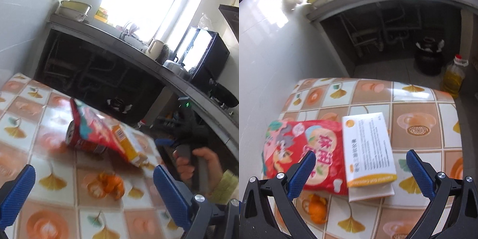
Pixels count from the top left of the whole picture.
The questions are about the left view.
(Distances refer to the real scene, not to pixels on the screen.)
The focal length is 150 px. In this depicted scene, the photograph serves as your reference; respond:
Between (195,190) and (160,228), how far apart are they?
116 millimetres

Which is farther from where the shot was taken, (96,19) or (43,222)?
(96,19)

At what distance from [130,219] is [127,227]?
21mm

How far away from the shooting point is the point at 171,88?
1.06 m

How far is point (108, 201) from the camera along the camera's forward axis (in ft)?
0.86

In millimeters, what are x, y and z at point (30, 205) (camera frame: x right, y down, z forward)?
(-130, 134, 167)

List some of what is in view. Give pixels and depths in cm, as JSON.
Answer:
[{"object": "drink can", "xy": [83, 144], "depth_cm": 30.8}, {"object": "snack bag", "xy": [97, 130], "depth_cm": 27.9}, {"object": "orange peel", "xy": [113, 184], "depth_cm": 27.8}, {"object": "dark counter", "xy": [116, 44], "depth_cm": 96.8}]

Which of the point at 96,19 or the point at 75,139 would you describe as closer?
the point at 75,139

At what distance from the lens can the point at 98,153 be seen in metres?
0.36

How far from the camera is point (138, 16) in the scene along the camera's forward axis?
54.99 inches

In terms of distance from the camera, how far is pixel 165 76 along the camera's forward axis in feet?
3.55

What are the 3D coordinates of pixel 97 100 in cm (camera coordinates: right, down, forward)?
(-21.6, -18.4, 145.0)

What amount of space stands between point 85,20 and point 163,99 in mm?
1004

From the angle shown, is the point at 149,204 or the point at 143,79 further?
the point at 143,79

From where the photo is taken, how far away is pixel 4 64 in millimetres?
342

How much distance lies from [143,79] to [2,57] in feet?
4.30

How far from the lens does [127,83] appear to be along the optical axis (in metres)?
1.47

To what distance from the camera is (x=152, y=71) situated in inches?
46.08
